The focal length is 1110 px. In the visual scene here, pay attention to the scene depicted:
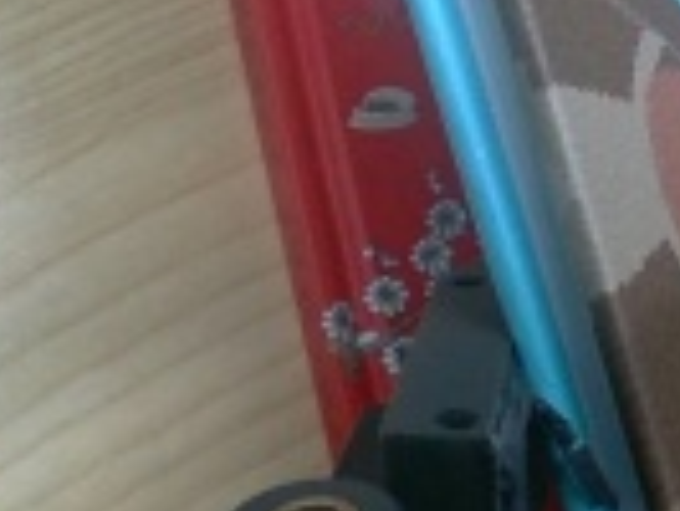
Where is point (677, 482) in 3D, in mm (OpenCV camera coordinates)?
(26, 18, 83)

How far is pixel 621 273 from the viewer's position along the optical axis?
86 millimetres

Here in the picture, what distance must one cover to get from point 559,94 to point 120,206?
10.6 centimetres

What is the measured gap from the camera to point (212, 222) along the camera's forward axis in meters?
0.187

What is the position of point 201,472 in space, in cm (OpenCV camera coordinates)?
(-2.0, 3.4, 17.9)

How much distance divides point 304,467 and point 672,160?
0.103 metres

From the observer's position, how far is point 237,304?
186 millimetres

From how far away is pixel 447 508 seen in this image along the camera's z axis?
0.077m

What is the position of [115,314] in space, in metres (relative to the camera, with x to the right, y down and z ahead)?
(-0.032, 0.009, 0.179)

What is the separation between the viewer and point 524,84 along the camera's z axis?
0.290ft

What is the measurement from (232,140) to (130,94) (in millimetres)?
17

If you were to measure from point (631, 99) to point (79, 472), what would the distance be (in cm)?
10.9

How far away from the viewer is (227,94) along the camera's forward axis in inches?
7.54

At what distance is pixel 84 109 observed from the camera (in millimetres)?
183

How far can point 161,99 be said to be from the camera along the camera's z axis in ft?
0.615

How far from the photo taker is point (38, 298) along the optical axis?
0.175 metres

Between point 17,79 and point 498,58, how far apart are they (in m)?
0.109

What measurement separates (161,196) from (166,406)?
1.28 inches
